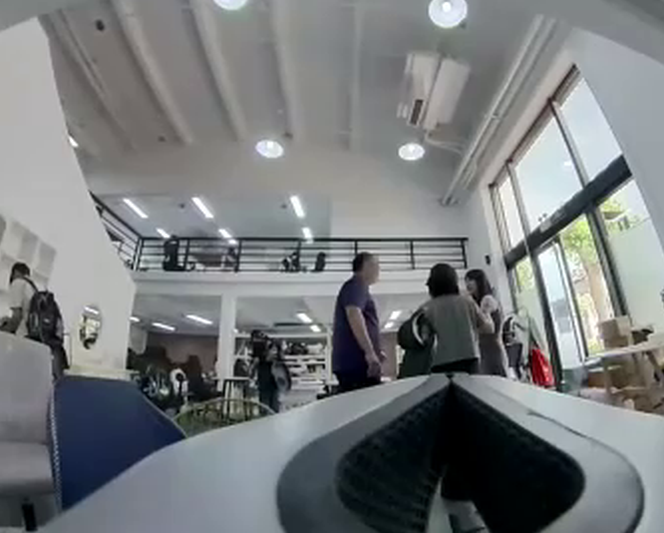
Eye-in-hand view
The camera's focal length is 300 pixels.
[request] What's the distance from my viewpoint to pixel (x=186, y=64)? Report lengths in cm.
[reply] Approx. 525.4 centimetres
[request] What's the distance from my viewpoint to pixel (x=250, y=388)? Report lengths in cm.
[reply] Approx. 548.4 centimetres
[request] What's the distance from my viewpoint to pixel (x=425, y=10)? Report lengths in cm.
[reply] Approx. 349.4 centimetres
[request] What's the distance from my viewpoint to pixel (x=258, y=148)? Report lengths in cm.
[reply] Approx. 557.8 centimetres
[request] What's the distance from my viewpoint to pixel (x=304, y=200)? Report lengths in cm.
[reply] Approx. 684.0 centimetres
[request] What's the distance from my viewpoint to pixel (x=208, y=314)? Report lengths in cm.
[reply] Approx. 731.5 centimetres
